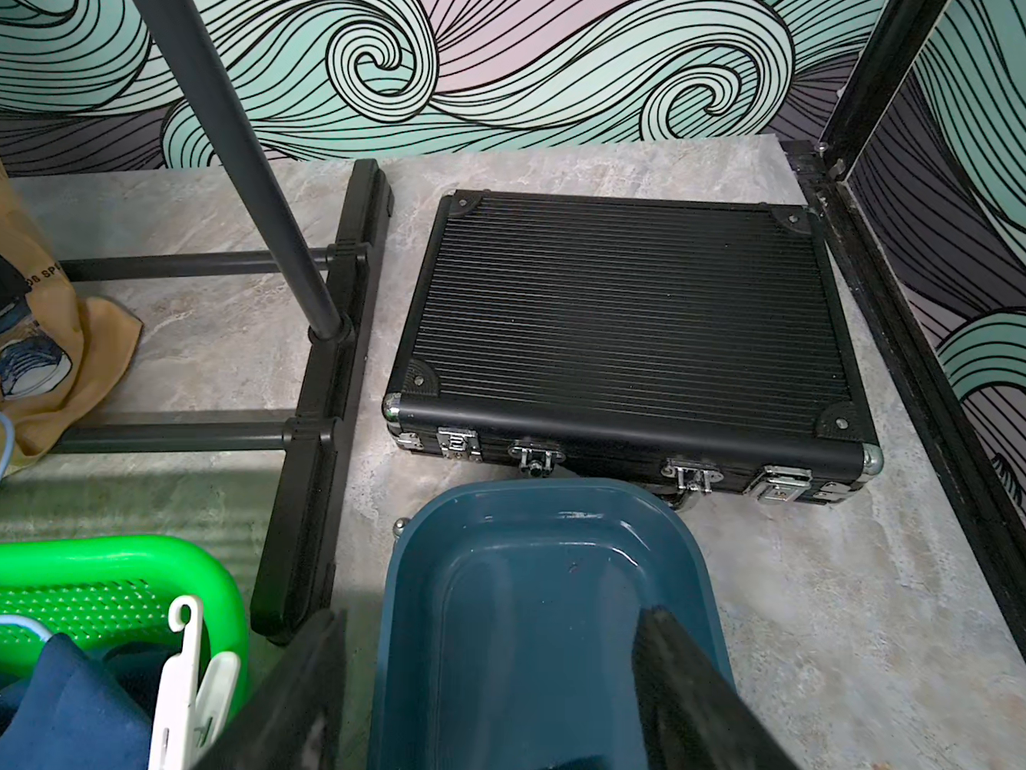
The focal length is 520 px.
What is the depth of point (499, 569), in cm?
32.2
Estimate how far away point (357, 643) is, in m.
0.31
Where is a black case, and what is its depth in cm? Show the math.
Position in the image: (630, 331)
Endpoints: (399, 341), (856, 362)
Size in the image = sqrt((856 - 399)^2 + (362 - 341)^2) = 457 px
True size: about 29.4 cm
Distance = focal length * true size / size in the image = 520 * 29.4 / 457 = 33.5 cm
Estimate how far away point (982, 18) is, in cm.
38.5
